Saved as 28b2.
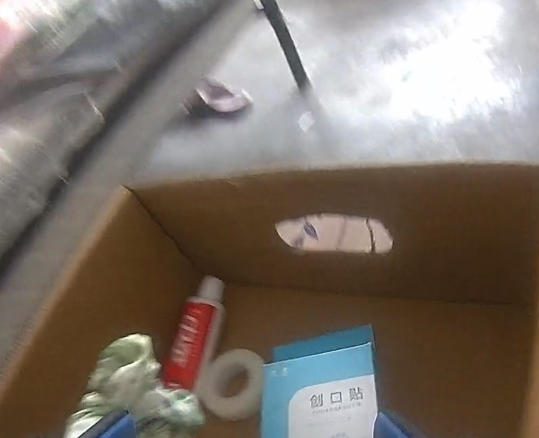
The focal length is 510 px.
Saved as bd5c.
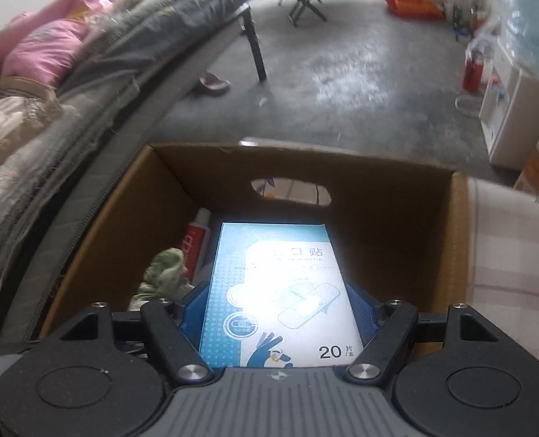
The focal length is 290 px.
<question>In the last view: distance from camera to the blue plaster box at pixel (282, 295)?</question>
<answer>12.3 centimetres</answer>
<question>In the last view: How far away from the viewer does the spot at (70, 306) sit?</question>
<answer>20.1 centimetres</answer>
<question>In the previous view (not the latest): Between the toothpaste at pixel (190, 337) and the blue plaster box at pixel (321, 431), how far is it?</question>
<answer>12.5 centimetres</answer>
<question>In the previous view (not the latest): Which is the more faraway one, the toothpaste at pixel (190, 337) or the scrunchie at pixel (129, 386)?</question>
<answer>the toothpaste</answer>
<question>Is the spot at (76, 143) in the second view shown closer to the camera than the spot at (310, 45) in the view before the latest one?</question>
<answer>yes</answer>
